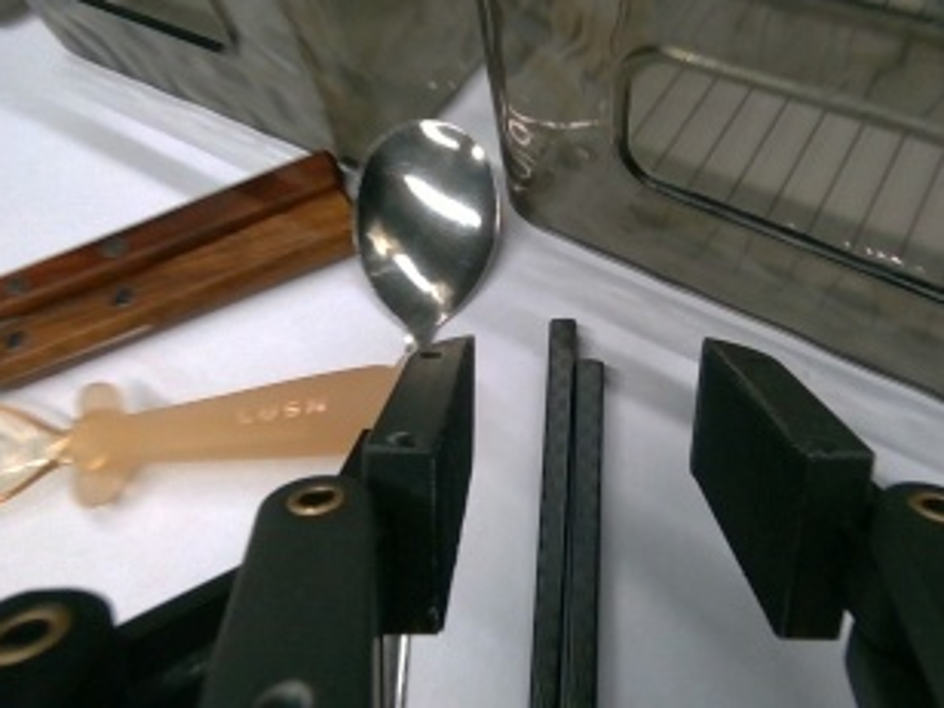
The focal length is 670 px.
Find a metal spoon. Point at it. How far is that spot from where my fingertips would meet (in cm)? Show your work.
Where the fingertips would meet: at (573, 379), depth ~ 11.2 cm
Metal spoon: at (427, 228), depth ~ 16.1 cm
Ahead = object depth - fingertip depth = 16.1 - 11.2 = 4.9 cm
Right of the fingertips ~ -3.1 cm
Down from the fingertips ~ -3.4 cm
Straight-line distance = sqrt(ahead**2 + right**2 + down**2) = sqrt(4.9**2 + (-3.1)**2 + (-3.4)**2) = 6.7 cm
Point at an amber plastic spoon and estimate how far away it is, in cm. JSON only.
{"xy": [200, 424], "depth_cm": 14.0}
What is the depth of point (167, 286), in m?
0.164
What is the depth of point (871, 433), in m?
0.136
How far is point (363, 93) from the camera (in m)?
0.166
